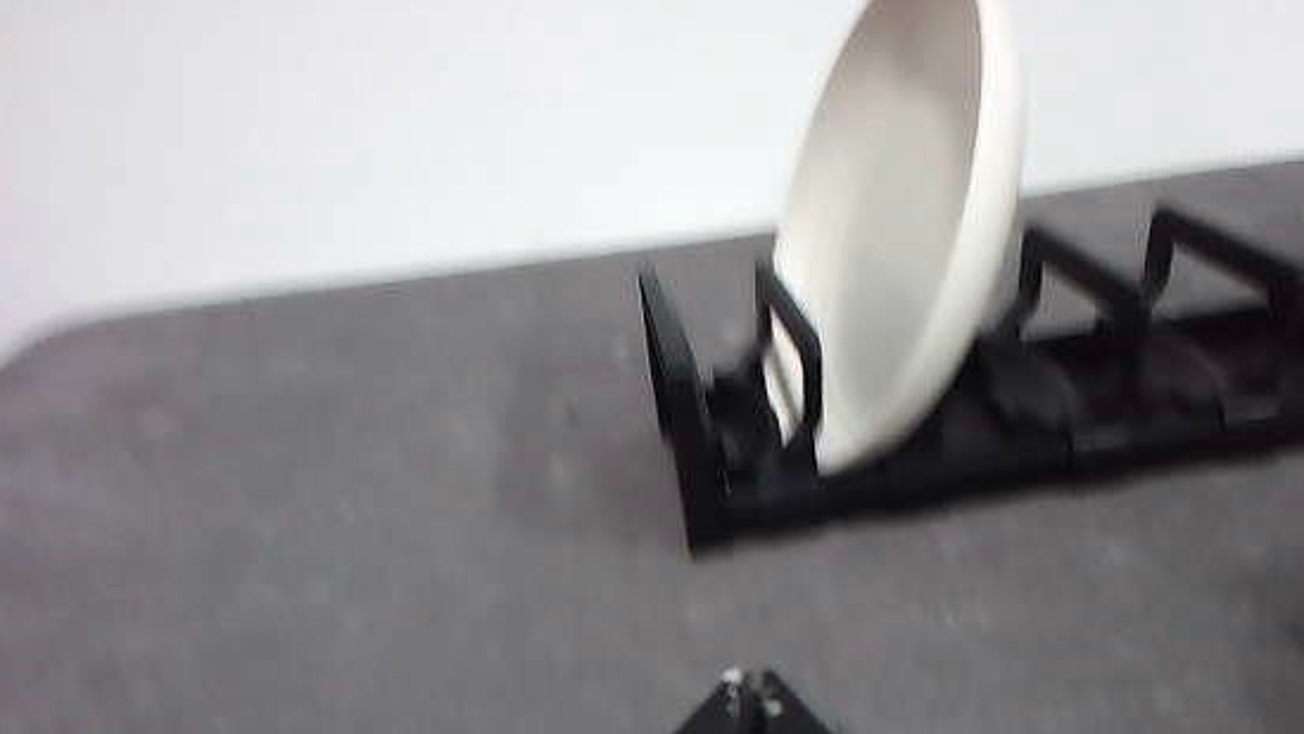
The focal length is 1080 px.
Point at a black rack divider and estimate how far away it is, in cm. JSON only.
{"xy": [1179, 395], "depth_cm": 44.8}
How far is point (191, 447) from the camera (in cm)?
51.5
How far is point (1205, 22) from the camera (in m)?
0.78
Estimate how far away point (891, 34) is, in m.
0.44
